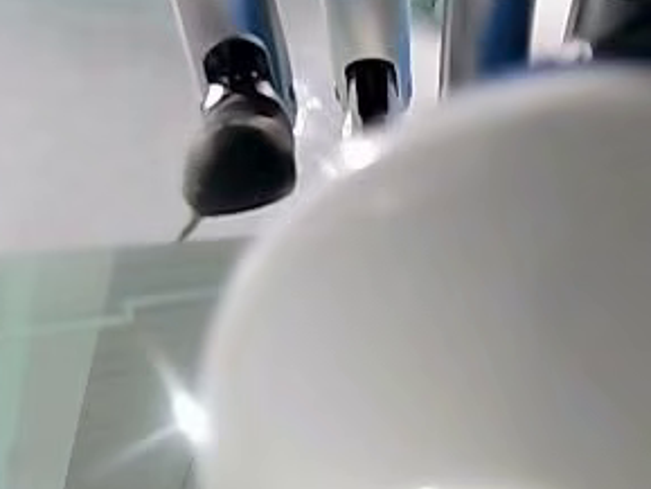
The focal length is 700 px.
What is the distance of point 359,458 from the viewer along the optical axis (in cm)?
13.2

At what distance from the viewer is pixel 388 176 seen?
110 millimetres

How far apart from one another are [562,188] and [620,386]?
1.26 inches

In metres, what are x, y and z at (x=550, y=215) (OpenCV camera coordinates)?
(0.033, -0.004, 0.100)

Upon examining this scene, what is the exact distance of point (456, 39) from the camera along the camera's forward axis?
122mm

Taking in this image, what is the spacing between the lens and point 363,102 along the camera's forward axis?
0.459 ft

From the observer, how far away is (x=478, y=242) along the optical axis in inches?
4.18

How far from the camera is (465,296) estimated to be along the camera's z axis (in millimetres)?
110

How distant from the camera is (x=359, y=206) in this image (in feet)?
0.369

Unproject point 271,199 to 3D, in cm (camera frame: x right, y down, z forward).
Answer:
(-0.9, -0.8, 12.9)

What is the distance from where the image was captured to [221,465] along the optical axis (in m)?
0.147

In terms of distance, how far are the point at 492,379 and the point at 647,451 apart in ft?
0.087

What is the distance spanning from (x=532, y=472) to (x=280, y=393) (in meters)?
0.048

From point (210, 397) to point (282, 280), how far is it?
0.040 metres

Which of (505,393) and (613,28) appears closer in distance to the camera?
(613,28)

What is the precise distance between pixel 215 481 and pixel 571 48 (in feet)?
0.365

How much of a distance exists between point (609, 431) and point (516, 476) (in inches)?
0.75

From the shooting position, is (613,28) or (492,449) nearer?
(613,28)

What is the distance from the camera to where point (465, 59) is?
12.5cm

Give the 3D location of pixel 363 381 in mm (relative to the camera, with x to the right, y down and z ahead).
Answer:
(7, 24, 125)
